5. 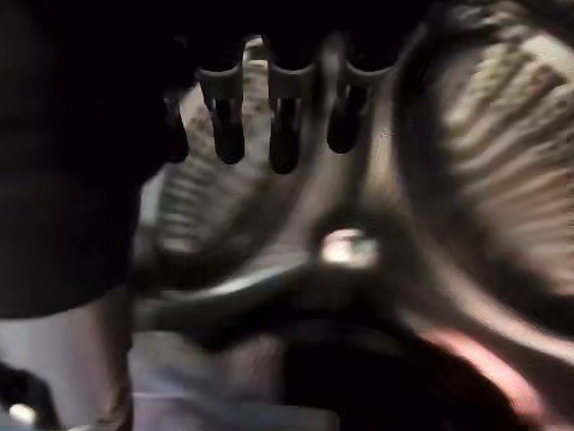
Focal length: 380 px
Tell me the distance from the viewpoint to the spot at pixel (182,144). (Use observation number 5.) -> roughly 147 millimetres
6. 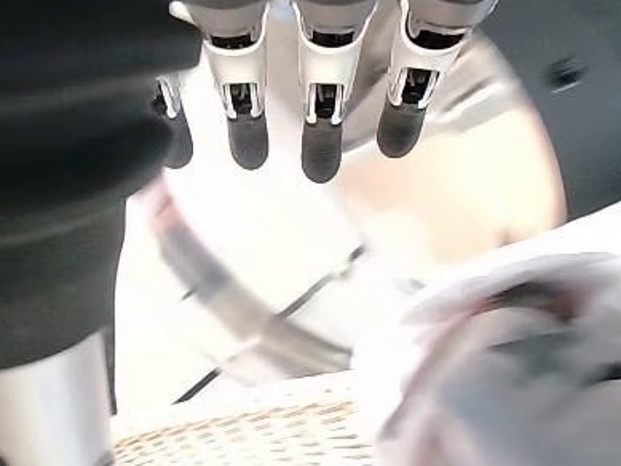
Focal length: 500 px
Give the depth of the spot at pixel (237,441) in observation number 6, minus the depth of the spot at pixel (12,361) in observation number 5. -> 225 millimetres
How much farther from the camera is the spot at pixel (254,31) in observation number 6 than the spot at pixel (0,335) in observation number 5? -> 82 millimetres
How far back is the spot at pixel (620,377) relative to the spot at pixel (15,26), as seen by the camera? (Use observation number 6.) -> roughly 103 millimetres
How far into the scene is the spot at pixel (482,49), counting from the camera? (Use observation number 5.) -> roughly 171 millimetres
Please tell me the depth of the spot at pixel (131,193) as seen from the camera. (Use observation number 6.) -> roughly 61 millimetres
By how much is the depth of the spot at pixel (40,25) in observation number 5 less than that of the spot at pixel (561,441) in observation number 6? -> 103 millimetres
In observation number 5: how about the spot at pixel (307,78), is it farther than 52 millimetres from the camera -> yes
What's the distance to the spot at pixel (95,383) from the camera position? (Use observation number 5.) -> roughly 66 millimetres
